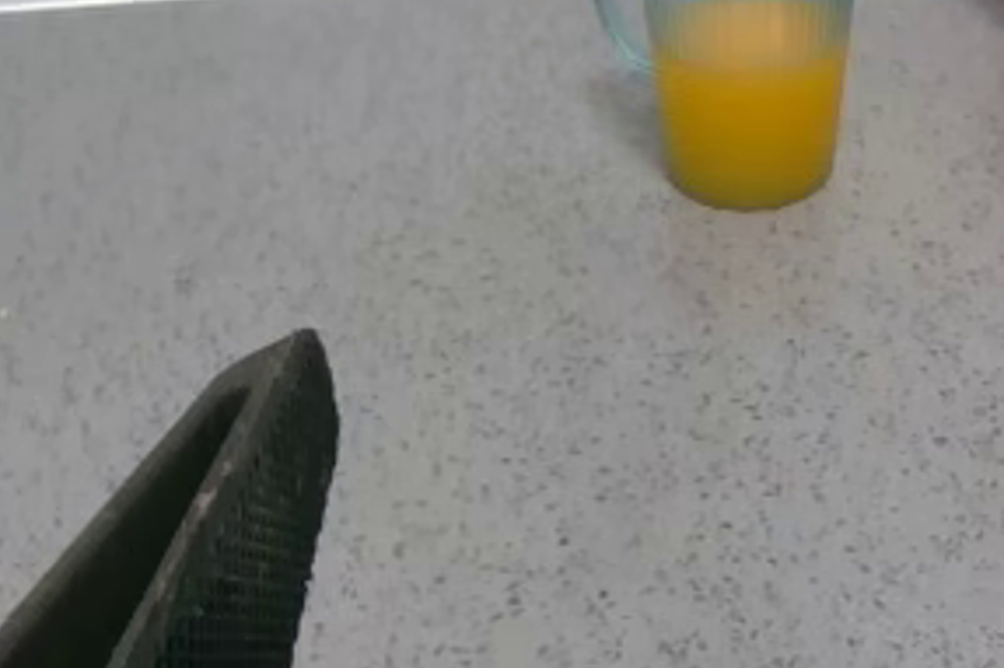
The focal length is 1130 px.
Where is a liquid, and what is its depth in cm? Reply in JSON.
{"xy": [750, 57], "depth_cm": 41.0}
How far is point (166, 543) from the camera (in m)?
0.091
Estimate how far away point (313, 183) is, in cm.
49.9
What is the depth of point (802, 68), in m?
0.418
